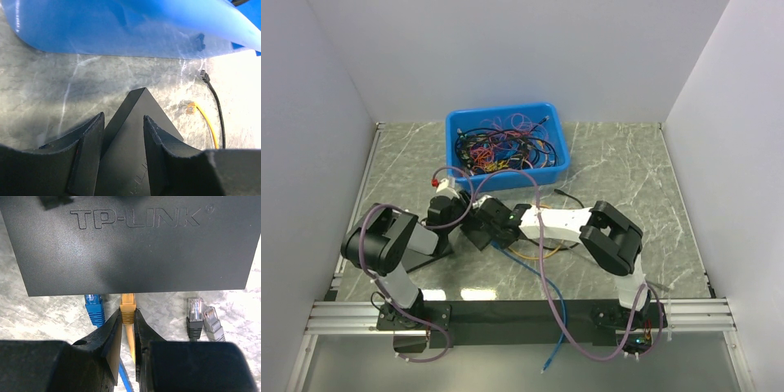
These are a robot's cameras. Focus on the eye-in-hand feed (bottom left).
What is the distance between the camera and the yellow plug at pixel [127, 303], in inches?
approx. 5.3 inches
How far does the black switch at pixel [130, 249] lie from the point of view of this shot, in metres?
approx. 0.104 metres
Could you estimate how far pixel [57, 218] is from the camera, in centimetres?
approx. 9.4 centimetres
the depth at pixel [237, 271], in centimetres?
approx. 11.1 centimetres
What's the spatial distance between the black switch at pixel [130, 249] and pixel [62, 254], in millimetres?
approx. 45 millimetres
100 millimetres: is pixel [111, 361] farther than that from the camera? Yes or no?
no
